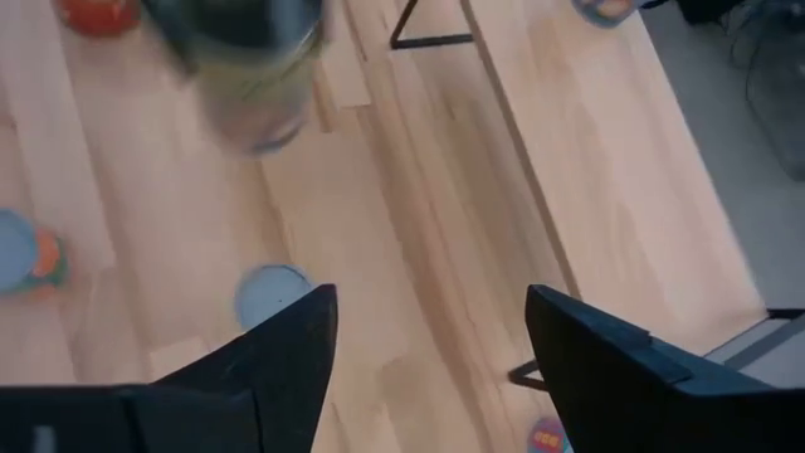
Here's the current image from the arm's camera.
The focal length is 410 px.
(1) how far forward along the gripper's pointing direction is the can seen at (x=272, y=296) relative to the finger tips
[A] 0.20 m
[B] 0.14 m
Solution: [A] 0.20 m
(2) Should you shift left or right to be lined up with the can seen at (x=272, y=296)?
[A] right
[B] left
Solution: [B] left
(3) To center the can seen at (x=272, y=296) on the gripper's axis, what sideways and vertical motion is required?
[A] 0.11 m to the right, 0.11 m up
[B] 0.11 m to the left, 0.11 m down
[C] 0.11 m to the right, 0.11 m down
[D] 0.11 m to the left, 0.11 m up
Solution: [B] 0.11 m to the left, 0.11 m down
